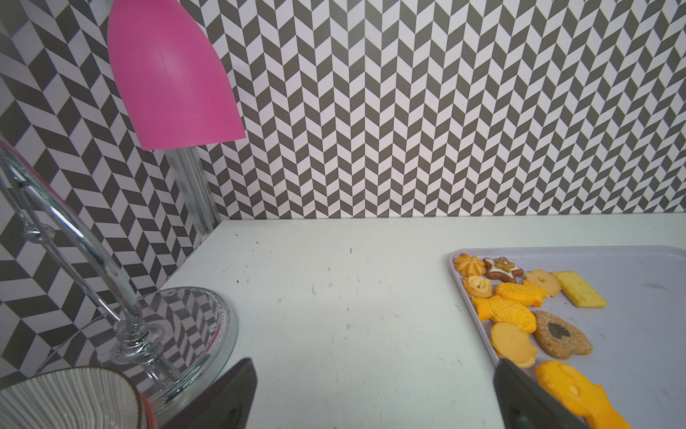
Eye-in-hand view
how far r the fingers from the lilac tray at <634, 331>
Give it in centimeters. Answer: 35.2
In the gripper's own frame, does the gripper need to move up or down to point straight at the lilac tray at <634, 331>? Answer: down
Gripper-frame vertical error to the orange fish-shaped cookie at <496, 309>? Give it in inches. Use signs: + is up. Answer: -4.6
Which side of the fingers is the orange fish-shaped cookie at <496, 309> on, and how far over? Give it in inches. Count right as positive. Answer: 6.2
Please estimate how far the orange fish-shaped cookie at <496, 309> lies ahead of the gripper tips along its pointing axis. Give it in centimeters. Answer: 14.8
